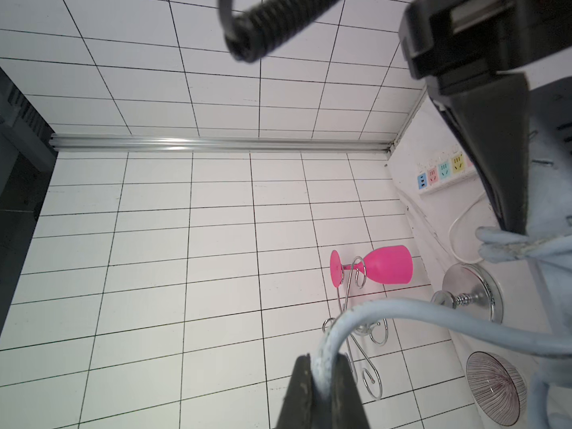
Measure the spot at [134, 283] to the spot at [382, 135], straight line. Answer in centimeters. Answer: 79.6
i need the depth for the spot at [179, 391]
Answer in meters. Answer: 0.533
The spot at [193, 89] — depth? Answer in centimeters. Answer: 67.5
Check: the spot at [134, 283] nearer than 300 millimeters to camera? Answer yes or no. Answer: no
